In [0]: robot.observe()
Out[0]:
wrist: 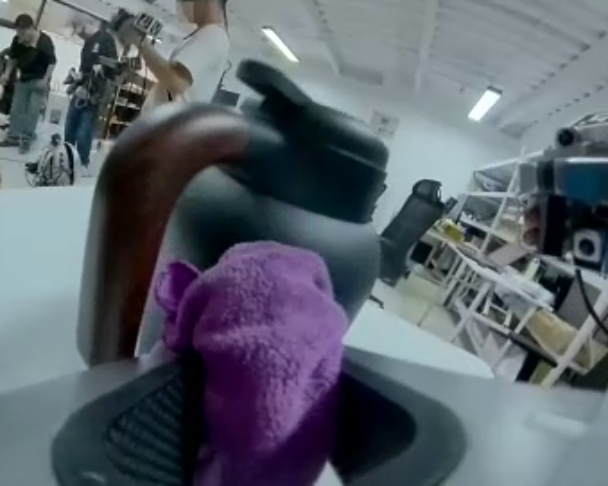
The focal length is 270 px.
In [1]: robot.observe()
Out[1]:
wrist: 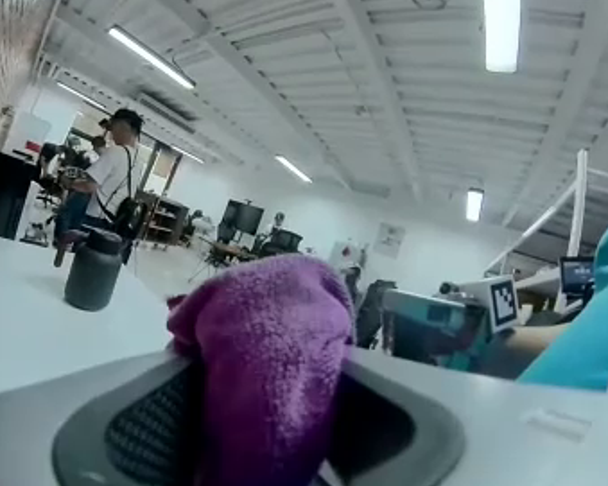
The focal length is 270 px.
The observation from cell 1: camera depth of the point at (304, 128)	386 cm.
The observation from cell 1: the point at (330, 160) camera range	473 cm.
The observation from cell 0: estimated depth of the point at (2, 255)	18 cm.
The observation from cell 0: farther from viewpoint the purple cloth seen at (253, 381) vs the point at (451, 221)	The point at (451, 221).
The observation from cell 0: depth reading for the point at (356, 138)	12 cm.
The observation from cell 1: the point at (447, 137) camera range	299 cm.
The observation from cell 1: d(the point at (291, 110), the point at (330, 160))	142 cm.
